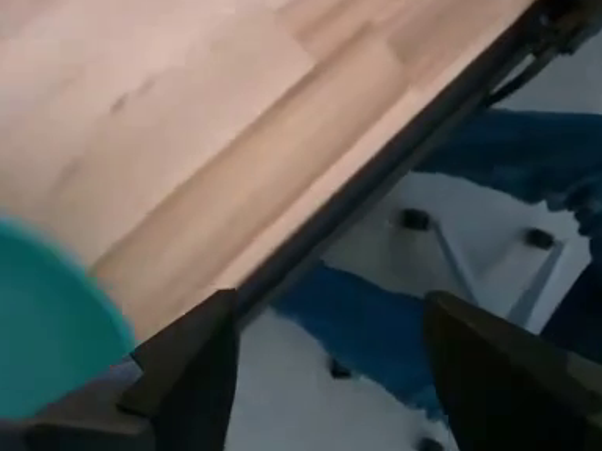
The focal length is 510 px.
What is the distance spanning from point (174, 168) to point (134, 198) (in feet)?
0.074

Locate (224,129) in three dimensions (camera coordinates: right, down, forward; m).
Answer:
(-0.036, -0.045, 0.236)

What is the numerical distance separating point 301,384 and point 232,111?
38.22 inches

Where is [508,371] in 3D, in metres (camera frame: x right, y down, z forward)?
(0.030, 0.021, 0.074)

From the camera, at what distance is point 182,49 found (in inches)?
8.78

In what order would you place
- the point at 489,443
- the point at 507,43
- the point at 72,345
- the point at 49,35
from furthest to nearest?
1. the point at 507,43
2. the point at 72,345
3. the point at 49,35
4. the point at 489,443

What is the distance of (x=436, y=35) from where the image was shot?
0.266 metres

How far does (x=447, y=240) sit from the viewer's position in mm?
1144

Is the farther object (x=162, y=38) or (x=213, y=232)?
(x=213, y=232)

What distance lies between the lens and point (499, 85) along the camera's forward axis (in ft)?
0.978

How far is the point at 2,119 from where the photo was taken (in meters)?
0.203

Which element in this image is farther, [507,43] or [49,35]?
[507,43]

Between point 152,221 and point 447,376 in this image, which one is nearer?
point 447,376

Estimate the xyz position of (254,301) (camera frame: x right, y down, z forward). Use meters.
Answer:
(-0.024, 0.039, 0.259)

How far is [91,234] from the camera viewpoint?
0.222m

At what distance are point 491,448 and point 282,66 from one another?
0.653 feet

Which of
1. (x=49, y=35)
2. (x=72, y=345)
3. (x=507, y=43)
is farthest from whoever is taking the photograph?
(x=507, y=43)

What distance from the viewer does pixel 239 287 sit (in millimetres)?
253

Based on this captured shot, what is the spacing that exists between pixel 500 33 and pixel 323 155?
0.403ft

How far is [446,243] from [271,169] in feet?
3.137

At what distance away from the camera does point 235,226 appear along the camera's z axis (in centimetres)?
24.5

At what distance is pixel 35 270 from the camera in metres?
0.213

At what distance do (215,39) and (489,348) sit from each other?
0.193 m
